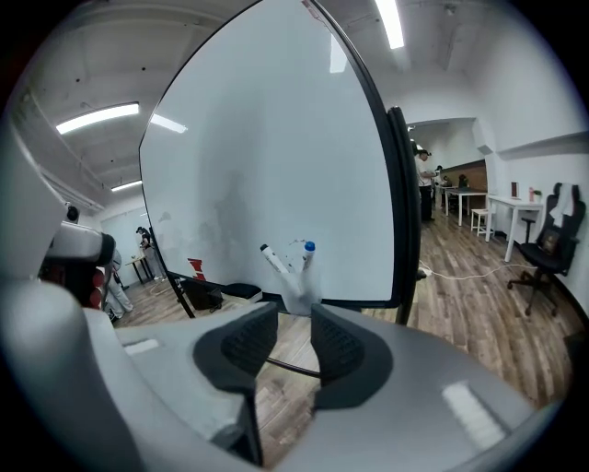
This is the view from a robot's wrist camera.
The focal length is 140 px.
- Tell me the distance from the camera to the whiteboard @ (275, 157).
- 24.3 cm
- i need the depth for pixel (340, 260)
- 25.5 cm
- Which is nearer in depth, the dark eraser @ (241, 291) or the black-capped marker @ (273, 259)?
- The black-capped marker
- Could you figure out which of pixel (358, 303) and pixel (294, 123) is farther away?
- Pixel (358, 303)
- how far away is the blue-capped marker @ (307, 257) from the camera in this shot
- 20.7 cm
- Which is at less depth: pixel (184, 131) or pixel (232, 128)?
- Pixel (232, 128)
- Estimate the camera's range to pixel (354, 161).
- 19.5 cm
